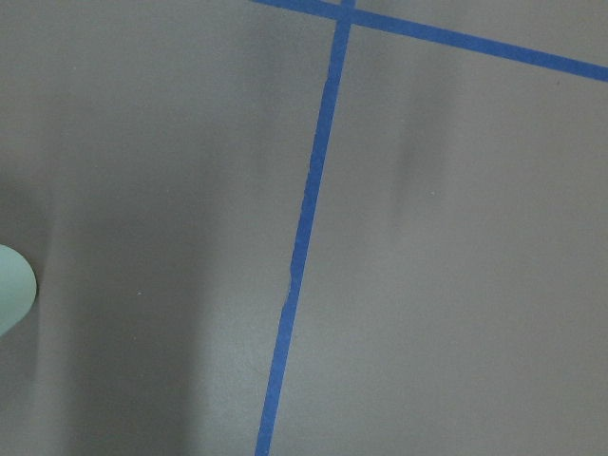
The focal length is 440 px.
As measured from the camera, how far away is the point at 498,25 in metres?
0.310

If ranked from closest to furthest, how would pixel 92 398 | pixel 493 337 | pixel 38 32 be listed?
pixel 38 32, pixel 92 398, pixel 493 337

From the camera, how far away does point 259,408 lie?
0.319 metres

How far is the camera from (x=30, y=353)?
0.302 meters

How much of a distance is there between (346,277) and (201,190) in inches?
4.69

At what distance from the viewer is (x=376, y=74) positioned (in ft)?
1.004

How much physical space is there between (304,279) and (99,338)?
0.149 m

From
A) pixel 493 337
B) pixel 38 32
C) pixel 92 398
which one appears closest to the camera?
pixel 38 32

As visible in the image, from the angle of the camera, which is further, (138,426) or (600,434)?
(600,434)

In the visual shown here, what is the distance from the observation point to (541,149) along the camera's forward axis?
32.0 centimetres

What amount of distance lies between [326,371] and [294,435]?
2.09 inches

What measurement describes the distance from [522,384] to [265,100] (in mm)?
285

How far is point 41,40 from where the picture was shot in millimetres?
287

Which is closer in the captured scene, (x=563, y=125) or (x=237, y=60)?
(x=237, y=60)

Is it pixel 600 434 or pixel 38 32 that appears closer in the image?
pixel 38 32

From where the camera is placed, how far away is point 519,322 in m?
0.329

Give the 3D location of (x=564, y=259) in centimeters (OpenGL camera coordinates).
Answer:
(19.5, -2.5, -32.8)

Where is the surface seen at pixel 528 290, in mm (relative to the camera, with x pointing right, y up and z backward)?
(168, -48, -328)

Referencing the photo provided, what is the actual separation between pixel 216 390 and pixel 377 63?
25.9 cm

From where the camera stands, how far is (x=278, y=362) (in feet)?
1.040

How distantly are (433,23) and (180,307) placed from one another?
267mm

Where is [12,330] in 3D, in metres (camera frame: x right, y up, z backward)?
(-0.200, -0.071, -0.299)

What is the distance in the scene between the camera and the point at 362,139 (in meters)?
0.309
